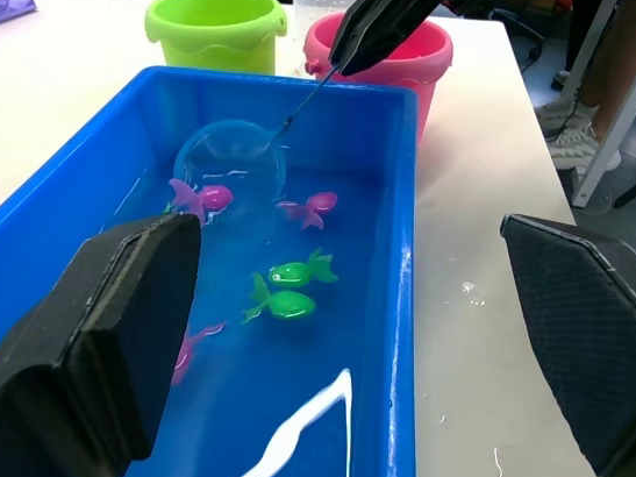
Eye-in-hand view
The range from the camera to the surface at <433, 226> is 0.317 meters.
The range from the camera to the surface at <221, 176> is 0.332 meters.
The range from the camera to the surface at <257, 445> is 0.197 meters.
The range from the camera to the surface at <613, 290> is 0.064 meters.
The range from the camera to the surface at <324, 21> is 0.350 meters.
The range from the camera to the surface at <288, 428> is 0.202 meters.
